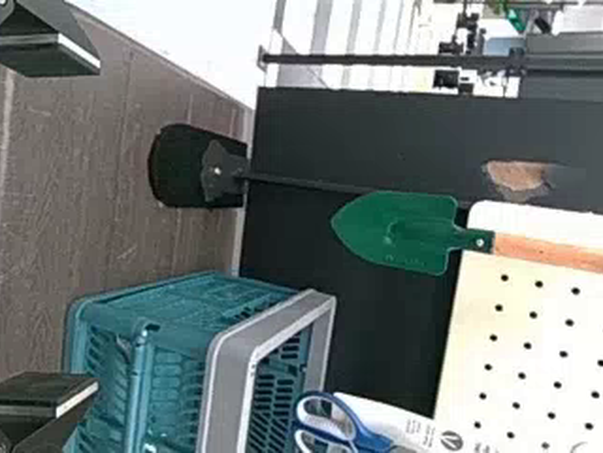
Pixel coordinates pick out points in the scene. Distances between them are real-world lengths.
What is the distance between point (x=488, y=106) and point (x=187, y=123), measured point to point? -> Roughly 31.8 centimeters in a straight line.
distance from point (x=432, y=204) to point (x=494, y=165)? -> Close to 15.1 centimeters.
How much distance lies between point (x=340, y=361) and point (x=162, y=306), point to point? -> That's roughly 23.2 centimeters.
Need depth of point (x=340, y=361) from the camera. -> 47.9 centimeters.
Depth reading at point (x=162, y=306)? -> It's about 33.8 centimeters away.
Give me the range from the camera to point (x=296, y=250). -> Approximately 50.2 centimeters.
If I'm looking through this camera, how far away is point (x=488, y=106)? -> Maybe 43.6 centimeters.
